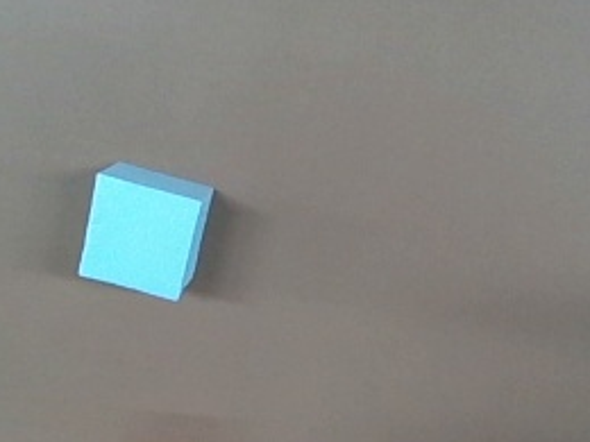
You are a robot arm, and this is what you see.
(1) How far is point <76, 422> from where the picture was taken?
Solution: 22.9 in.
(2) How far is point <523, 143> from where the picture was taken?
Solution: 21.5 in.
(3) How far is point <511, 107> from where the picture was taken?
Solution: 21.4 in.
